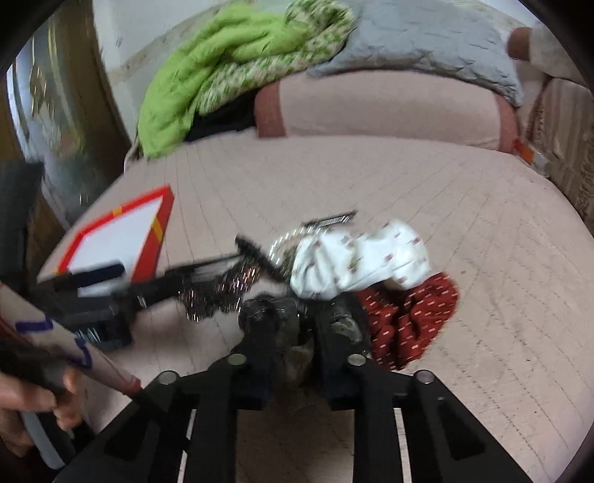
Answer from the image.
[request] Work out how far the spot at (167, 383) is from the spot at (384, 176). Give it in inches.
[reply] 14.7
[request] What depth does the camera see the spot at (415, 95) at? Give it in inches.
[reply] 15.8
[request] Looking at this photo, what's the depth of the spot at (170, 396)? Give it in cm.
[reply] 5.6
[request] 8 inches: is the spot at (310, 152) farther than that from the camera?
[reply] Yes.
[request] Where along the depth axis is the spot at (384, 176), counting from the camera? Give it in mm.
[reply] 333
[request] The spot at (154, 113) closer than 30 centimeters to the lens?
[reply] No.
